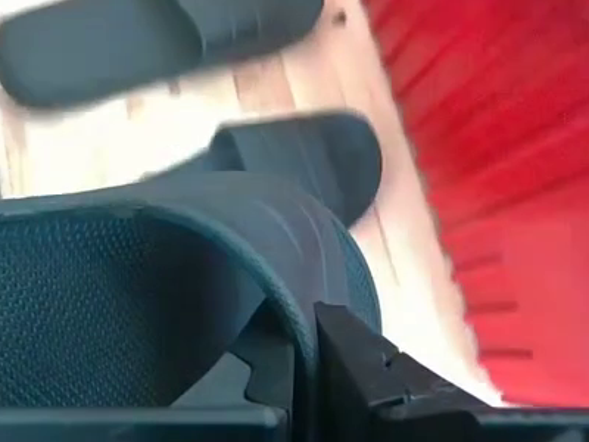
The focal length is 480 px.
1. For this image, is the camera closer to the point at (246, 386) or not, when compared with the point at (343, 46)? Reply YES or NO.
YES
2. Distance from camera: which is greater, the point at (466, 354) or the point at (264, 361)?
the point at (466, 354)
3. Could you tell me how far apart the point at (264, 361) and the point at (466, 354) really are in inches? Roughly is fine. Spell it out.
thirteen inches
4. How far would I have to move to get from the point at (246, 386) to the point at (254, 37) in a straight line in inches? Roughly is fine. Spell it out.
thirteen inches
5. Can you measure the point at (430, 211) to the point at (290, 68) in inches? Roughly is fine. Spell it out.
six inches
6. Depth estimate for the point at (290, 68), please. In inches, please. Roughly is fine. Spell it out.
sixteen inches
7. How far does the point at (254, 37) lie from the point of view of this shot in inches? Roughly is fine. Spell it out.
fourteen inches
